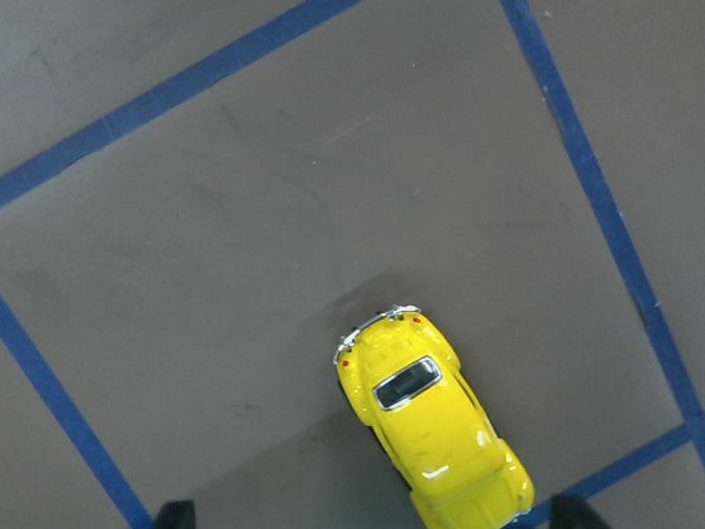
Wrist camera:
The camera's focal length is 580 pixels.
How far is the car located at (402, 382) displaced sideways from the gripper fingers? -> 0.7 in to the right or so.
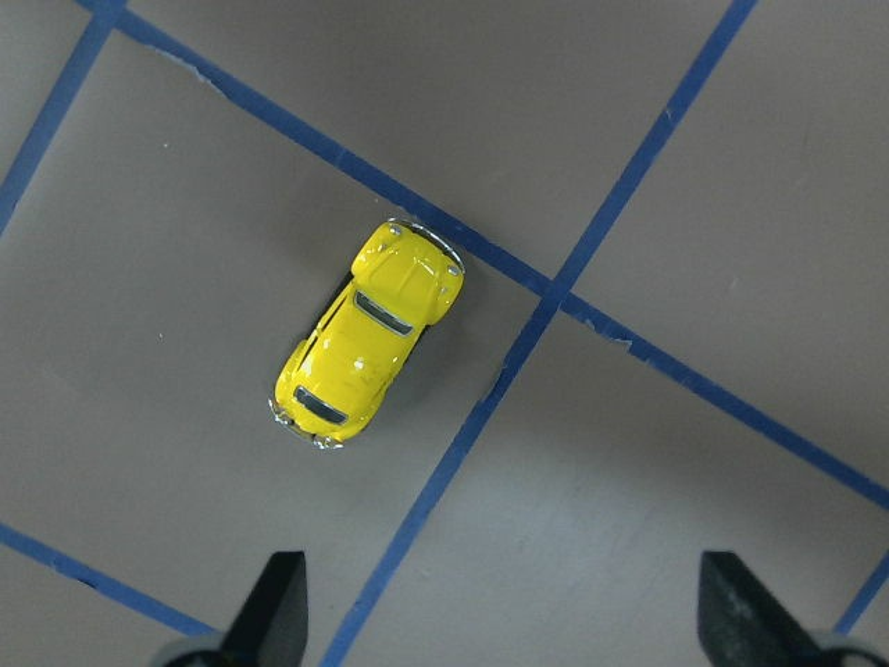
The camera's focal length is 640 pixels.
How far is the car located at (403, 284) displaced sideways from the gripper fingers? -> 1.2 in to the left or so.
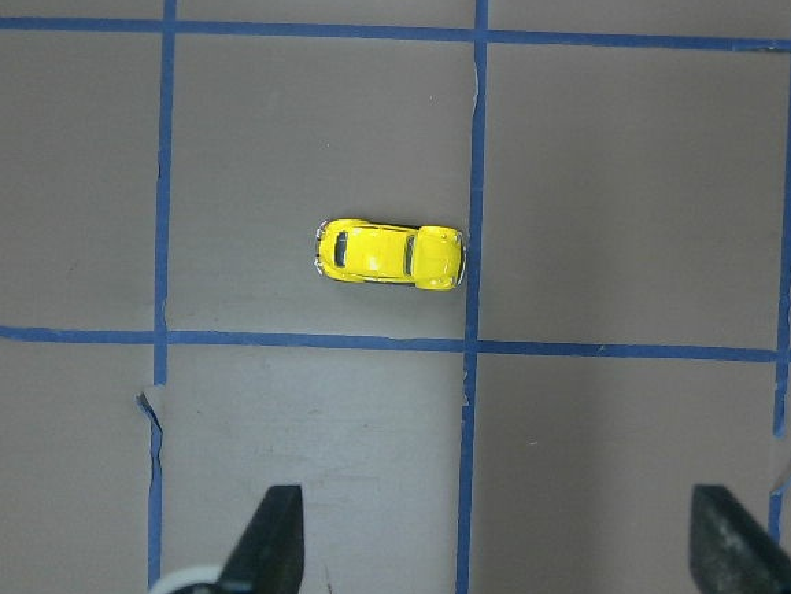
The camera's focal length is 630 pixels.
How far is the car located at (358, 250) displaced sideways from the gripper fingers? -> 2.9 in to the left or so.
